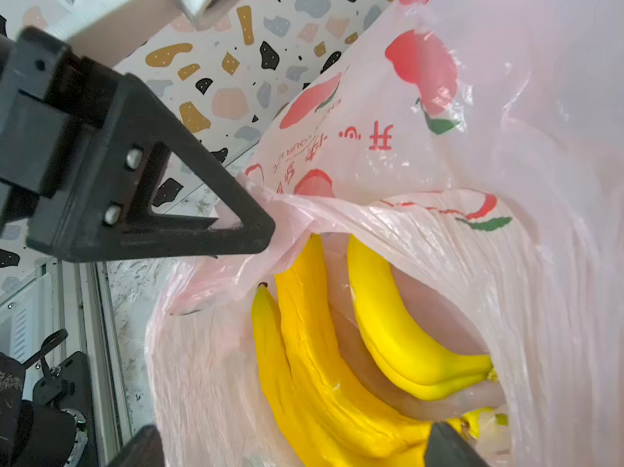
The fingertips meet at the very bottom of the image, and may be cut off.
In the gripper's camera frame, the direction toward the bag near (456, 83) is up.
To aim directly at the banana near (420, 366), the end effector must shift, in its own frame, down.
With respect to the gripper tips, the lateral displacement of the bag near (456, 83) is 3.7 inches to the right.
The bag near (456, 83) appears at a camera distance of 8.8 inches.
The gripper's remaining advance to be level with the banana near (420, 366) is 5.2 inches.
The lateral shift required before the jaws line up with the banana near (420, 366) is 3.4 inches to the right.
